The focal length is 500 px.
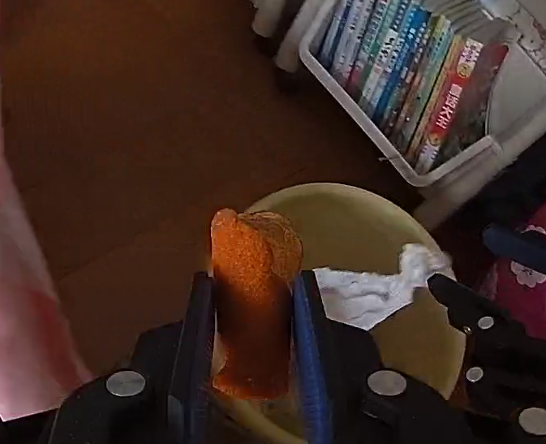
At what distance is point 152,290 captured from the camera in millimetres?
582

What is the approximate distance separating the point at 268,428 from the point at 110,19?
0.666m

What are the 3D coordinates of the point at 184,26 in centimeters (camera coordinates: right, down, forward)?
(-14.3, -31.6, 75.9)

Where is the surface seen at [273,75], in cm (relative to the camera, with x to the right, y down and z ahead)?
(0.2, -23.0, 76.8)

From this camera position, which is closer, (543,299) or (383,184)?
(543,299)

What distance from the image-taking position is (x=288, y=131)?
2.415 feet

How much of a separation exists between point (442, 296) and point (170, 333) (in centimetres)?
15.9

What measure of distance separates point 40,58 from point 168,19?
0.222 metres

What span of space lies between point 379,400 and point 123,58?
72.0 centimetres

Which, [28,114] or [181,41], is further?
[181,41]

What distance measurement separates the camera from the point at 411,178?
590 mm

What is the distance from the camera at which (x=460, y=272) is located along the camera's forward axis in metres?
0.720

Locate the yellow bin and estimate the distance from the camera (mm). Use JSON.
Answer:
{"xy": [414, 357], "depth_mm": 427}

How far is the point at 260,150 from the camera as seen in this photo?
70.8cm

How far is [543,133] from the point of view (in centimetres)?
47.8

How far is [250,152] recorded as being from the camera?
0.701 meters

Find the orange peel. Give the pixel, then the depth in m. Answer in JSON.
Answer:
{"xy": [251, 308], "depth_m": 0.120}

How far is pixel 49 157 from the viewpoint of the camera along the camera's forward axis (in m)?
0.602

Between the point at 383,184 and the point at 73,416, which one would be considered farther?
the point at 383,184
